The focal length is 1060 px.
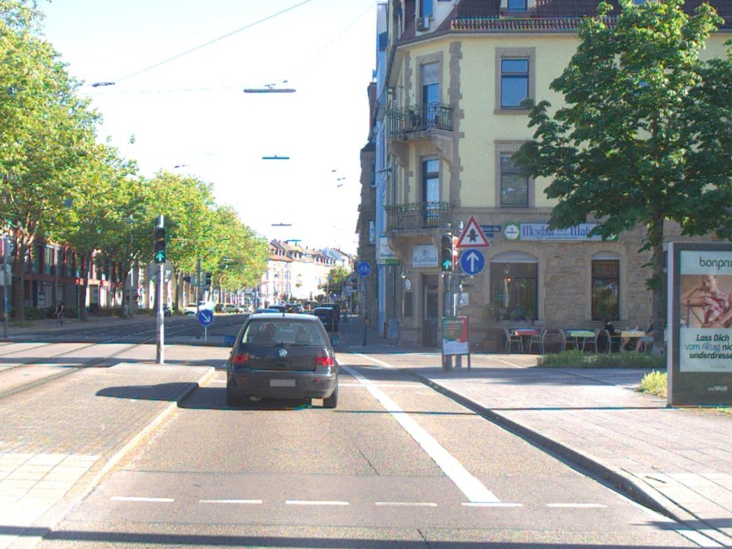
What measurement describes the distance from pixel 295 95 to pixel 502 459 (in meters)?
24.2

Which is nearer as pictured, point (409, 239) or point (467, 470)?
point (467, 470)

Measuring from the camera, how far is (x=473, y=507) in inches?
335

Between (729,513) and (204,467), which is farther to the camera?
(204,467)

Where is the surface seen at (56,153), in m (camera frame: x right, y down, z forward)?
(-16.37, -6.10, 55.79)

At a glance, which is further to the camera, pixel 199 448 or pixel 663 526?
pixel 199 448

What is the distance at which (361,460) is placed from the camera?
35.5 ft

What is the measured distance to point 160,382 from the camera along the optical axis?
64.4 feet

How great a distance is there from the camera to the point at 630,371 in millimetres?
23577

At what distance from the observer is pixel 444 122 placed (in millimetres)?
40616

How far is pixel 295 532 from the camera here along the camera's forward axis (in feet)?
24.5

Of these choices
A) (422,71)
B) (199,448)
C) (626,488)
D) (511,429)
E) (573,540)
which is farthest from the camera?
(422,71)

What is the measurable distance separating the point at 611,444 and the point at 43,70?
49.1 m

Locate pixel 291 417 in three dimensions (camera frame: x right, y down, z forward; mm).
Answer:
(-1043, 1927, 14953)

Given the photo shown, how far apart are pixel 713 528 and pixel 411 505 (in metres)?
2.27

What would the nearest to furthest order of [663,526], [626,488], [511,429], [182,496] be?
1. [663,526]
2. [182,496]
3. [626,488]
4. [511,429]

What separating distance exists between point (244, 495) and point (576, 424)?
6.43 m

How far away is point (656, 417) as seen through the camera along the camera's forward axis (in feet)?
48.1

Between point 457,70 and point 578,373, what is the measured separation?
19.4 meters

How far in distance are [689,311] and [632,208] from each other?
10465 mm

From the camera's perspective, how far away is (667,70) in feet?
89.5

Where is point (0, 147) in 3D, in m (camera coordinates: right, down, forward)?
(-18.01, -5.95, 51.79)

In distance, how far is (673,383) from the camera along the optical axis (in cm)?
1598
